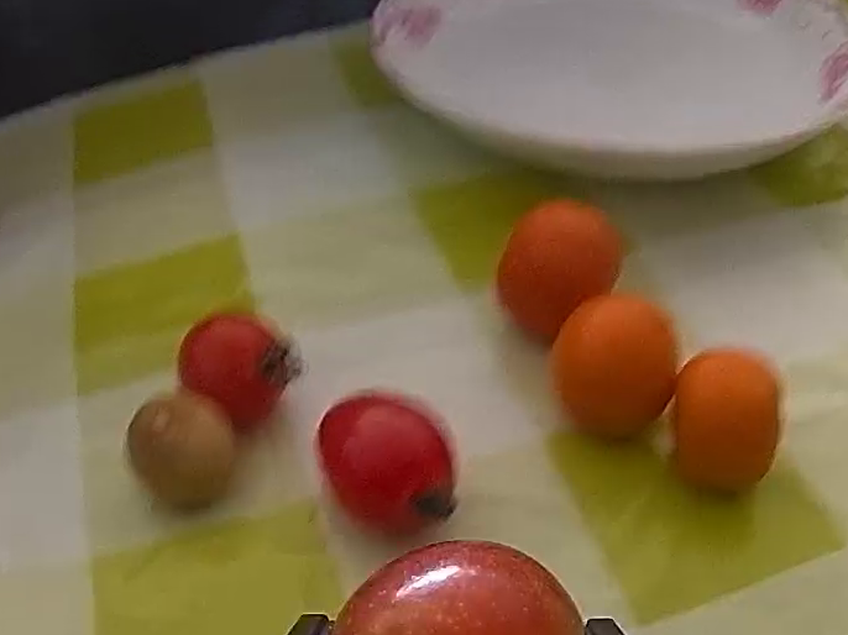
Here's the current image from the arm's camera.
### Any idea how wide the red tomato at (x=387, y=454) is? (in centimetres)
Probably around 2.6 cm.

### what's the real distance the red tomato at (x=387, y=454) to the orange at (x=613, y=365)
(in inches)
Looks like 2.2 in.

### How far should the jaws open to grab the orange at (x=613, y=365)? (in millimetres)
My estimate is 29 mm.

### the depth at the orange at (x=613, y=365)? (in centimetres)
That's 20.7 cm.

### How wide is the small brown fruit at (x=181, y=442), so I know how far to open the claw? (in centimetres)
Something like 2.5 cm.

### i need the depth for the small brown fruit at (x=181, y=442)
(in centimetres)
19.9 cm.

